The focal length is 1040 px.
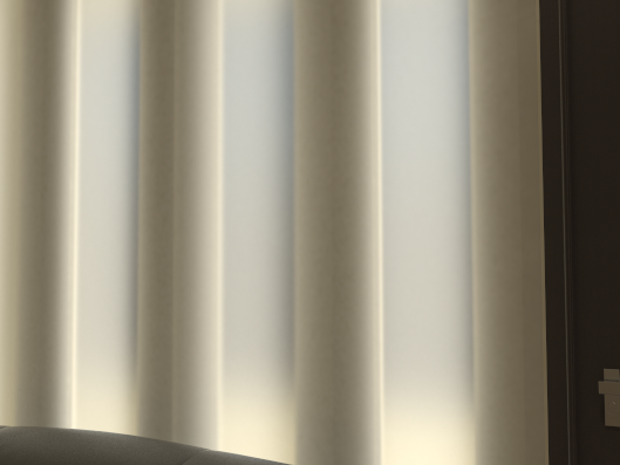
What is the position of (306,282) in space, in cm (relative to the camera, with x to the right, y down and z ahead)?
(-1, 13, 281)

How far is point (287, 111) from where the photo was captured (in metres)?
2.85

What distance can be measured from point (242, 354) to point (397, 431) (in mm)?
520

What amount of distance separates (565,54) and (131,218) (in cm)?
141

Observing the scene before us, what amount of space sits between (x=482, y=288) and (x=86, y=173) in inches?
54.2

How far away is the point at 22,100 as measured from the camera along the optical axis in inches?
135

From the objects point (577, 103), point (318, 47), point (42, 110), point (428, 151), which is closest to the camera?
point (577, 103)

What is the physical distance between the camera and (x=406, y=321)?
8.69 ft

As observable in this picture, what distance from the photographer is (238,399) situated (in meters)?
2.94

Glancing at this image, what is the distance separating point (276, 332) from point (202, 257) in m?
0.33

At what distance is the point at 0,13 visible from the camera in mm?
3497

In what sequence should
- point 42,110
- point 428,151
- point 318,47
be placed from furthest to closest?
1. point 42,110
2. point 318,47
3. point 428,151

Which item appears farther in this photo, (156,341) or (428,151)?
(156,341)

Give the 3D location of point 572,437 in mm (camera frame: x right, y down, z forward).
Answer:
(611, 477, 2420)

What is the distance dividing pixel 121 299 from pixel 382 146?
3.27ft

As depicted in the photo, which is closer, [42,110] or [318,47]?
[318,47]

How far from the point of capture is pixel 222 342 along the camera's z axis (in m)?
2.97

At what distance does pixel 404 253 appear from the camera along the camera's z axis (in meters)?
2.65

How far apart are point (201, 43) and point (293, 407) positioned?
1067mm

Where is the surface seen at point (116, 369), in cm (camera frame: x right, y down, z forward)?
(-57, 41, 319)

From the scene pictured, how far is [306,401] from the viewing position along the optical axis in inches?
111

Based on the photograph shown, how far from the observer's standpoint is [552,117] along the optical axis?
2.44 meters

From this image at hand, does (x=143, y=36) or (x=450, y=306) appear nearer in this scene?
(x=450, y=306)
